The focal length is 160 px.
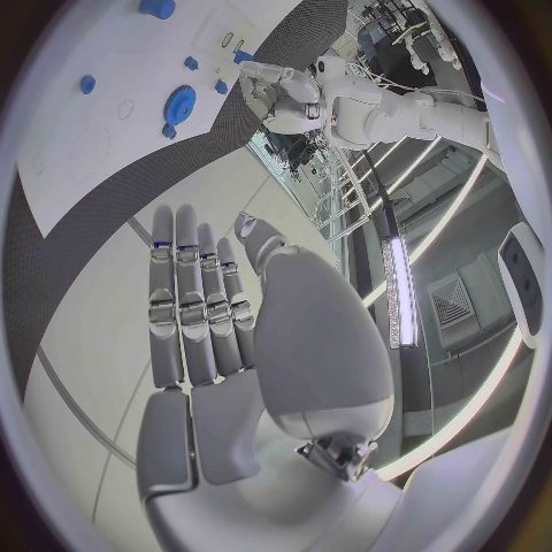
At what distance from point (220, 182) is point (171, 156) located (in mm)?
1050

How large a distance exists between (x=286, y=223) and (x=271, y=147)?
0.98m

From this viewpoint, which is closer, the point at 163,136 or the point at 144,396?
the point at 163,136

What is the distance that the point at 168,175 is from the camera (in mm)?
332

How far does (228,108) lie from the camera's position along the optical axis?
0.32 meters

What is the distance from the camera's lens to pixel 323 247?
4.894ft

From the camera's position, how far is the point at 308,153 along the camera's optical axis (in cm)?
176.0

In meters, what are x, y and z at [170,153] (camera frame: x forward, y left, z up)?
(0.274, 0.230, 0.227)

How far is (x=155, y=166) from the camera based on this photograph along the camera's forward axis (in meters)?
0.26

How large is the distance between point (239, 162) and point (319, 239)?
95.3cm

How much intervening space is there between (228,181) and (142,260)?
0.89 m

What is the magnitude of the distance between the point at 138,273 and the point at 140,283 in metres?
0.07

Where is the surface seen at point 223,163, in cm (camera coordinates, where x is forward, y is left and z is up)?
(121.0, 41.3, 79.7)

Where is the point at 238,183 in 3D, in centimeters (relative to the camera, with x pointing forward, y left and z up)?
(129.8, 28.7, 67.1)

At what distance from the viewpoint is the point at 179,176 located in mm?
394

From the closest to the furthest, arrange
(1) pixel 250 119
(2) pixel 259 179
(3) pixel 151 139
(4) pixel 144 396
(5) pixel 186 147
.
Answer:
1. (3) pixel 151 139
2. (5) pixel 186 147
3. (1) pixel 250 119
4. (4) pixel 144 396
5. (2) pixel 259 179

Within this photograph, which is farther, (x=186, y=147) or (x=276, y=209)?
(x=276, y=209)

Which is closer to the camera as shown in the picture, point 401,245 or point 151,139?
point 151,139

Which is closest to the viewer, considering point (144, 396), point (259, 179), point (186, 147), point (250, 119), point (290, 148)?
point (186, 147)

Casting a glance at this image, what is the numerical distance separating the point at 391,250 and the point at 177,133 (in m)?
0.79

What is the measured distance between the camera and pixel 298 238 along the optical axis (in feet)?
4.70

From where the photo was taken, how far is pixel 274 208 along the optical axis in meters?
1.39

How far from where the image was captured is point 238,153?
4.080ft
